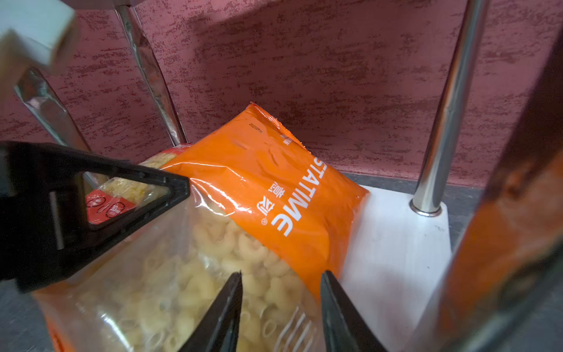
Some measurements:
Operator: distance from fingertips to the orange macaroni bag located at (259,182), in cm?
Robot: 7.8 cm.
